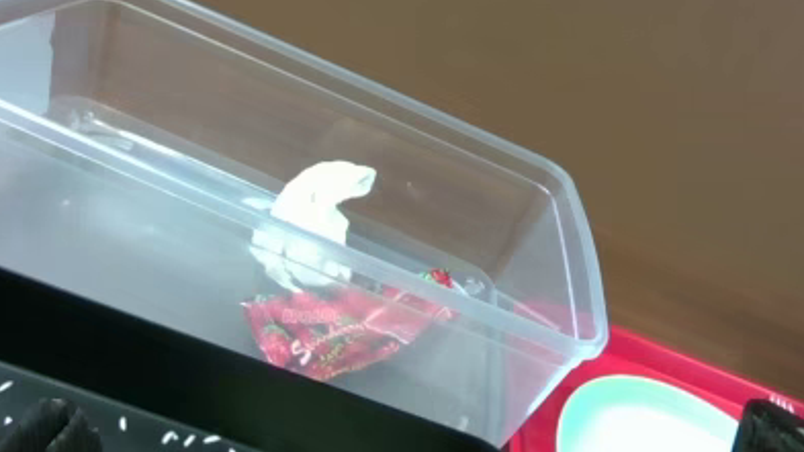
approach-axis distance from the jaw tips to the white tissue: 276 mm
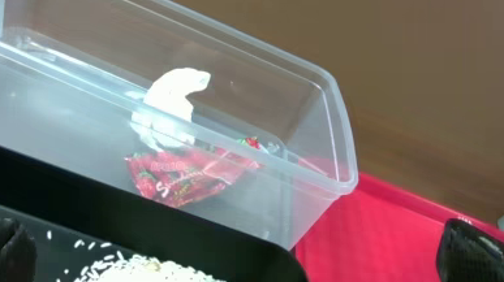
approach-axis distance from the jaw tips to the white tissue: 274 mm
